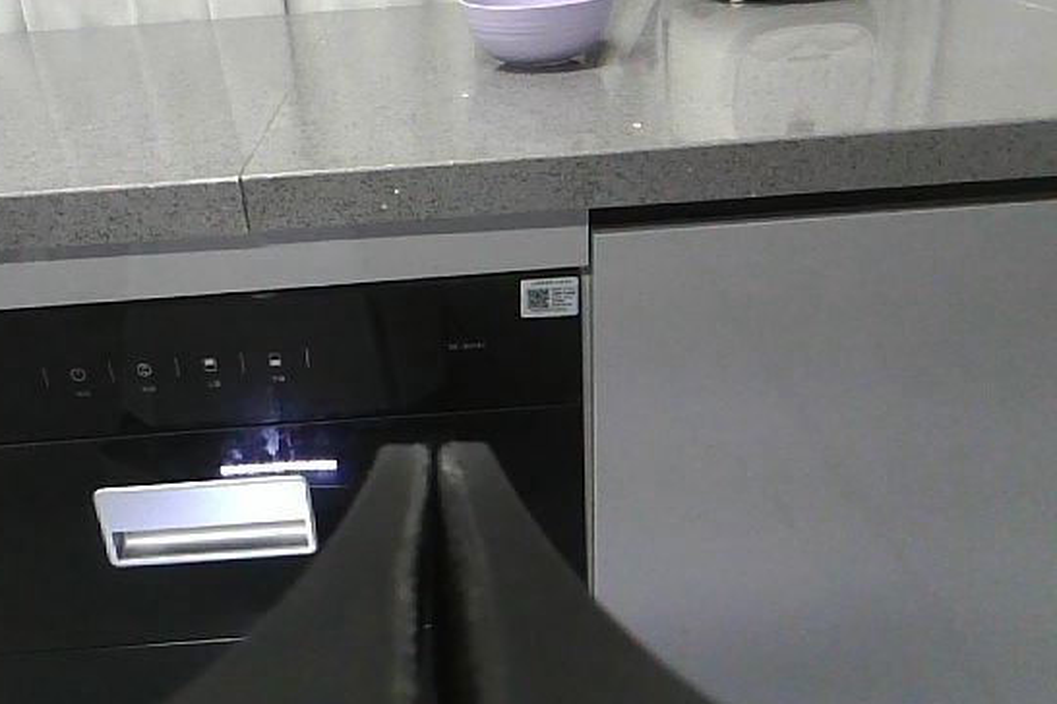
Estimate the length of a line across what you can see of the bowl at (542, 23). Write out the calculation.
Physical size ≈ 11.3 cm
Endpoints: (469, 23), (604, 23)
Size in the image = 604 - 469 = 135 px
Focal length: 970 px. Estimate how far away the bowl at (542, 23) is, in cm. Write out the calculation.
Distance = focal length * physical size / size in the image = 970 * 11.3 / 135 = 81.2 cm
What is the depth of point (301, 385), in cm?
71.5
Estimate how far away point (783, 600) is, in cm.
80.2
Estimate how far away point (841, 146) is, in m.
0.619
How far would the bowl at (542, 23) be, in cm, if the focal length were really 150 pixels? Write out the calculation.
Distance = focal length * physical size / size in the image = 150 * 11.3 / 135 = 12.6 cm
